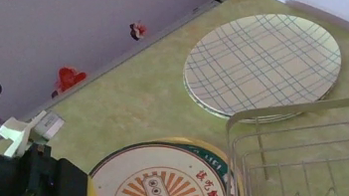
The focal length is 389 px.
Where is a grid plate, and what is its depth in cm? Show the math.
Location: (263, 65)
Edge pixels: (184, 77), (338, 48)
Apparent size = sqrt((338 - 184)**2 + (77 - 48)**2) = 157 px
Physical size ~ 25.5 cm
Distance = focal length * physical size / apparent size = 389 * 25.5 / 157 = 63.2 cm
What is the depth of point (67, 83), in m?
0.793
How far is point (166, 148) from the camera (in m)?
0.521
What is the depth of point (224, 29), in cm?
72.1
